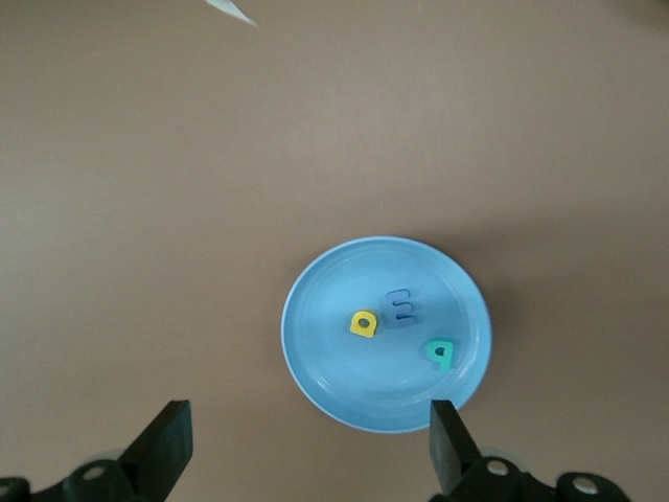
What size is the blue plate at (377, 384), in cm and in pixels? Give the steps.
Physical size ≈ 19.5 cm
Edge pixels: (282, 334), (490, 334)
Apparent size = 490 - 282 = 208 px
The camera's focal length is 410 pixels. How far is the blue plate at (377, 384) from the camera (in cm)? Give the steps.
Depth = focal length × physical size / apparent size = 410 × 19.5 / 208 = 38.4 cm
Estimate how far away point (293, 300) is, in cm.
39.0
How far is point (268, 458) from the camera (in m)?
0.450
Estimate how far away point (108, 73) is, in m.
0.394
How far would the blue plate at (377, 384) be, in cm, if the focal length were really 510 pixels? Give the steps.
Depth = focal length × physical size / apparent size = 510 × 19.5 / 208 = 47.8 cm
